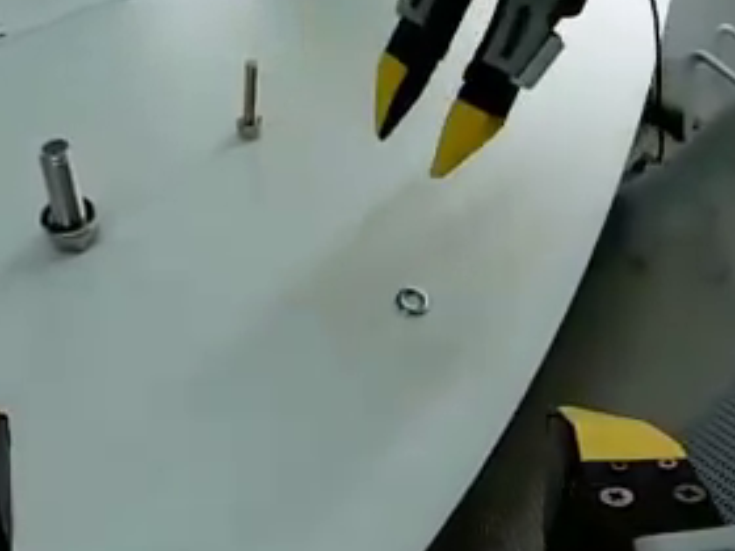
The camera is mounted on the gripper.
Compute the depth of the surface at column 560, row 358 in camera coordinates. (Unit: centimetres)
32.8
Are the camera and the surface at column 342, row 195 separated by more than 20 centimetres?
yep
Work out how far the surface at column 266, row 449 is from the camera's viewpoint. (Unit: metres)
0.242
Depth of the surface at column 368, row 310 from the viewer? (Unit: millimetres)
308
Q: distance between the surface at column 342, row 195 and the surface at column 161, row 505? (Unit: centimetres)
23.1
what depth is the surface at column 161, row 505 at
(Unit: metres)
0.213
